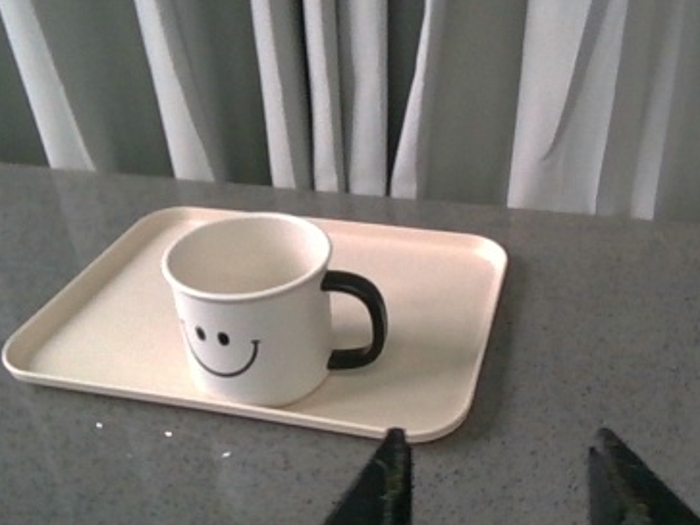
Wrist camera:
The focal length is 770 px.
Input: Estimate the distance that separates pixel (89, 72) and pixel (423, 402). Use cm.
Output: 47.7
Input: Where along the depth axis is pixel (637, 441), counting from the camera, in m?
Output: 0.414
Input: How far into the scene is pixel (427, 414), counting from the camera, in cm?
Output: 44.6
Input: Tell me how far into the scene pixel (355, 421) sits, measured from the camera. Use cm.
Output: 44.5
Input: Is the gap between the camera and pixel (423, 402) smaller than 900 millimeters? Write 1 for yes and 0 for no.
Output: 1
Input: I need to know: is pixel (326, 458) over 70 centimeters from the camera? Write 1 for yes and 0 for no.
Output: 0
